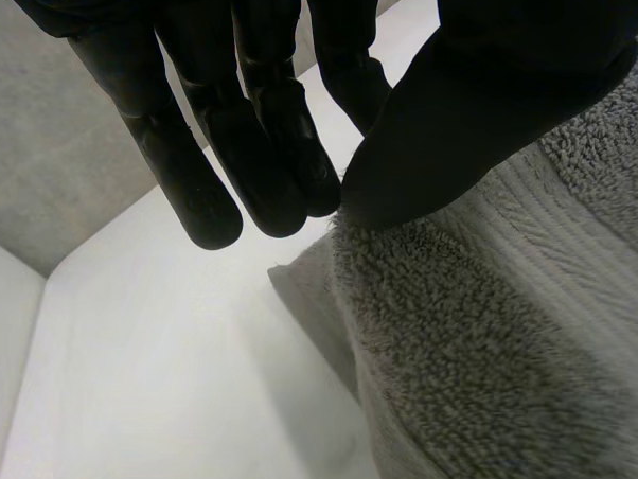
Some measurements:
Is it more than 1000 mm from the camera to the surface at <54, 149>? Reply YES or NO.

NO

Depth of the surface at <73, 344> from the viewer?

about 437 mm

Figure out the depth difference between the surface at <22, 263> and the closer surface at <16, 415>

about 221 mm

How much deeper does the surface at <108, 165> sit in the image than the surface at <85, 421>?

about 298 mm

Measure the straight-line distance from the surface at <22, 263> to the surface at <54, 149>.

about 176 mm

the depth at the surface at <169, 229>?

about 523 mm

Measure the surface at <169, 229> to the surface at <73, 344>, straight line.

about 166 mm

